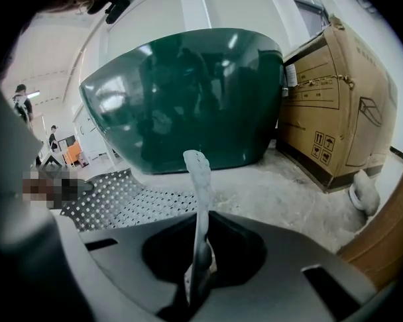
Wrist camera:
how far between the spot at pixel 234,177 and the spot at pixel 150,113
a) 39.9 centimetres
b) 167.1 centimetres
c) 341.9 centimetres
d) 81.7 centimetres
a)
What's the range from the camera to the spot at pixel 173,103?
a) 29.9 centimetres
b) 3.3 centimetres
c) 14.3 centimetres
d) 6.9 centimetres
a)
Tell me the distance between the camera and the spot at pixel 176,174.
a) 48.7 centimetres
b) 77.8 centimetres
a)
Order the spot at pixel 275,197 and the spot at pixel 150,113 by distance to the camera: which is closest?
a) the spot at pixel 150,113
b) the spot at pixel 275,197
b)
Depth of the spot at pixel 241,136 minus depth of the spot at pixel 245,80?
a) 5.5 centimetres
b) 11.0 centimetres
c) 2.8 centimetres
b)
